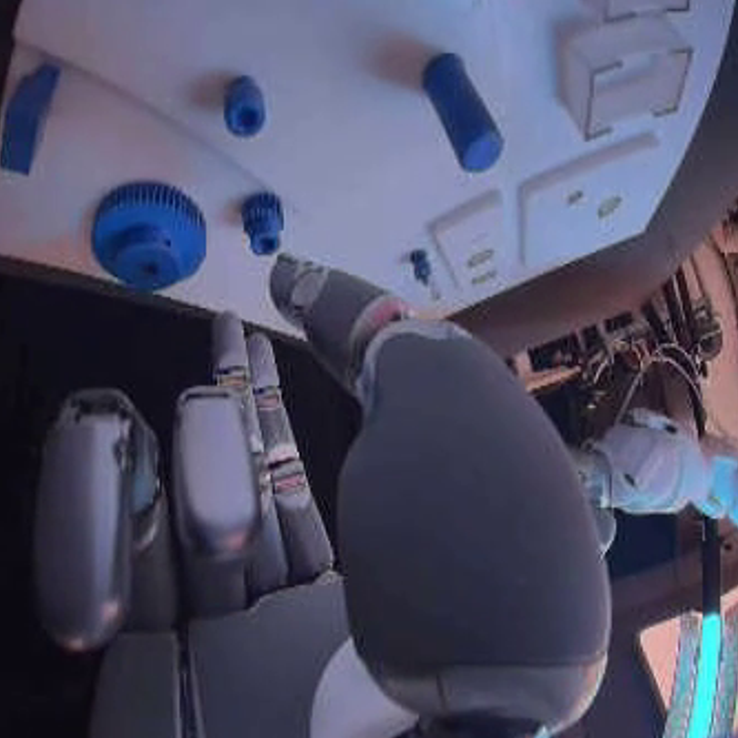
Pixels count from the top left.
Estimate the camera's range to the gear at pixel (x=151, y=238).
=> 11.0 cm
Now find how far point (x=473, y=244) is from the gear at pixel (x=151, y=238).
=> 20.6 cm
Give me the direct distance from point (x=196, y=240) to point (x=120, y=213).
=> 3.9 cm
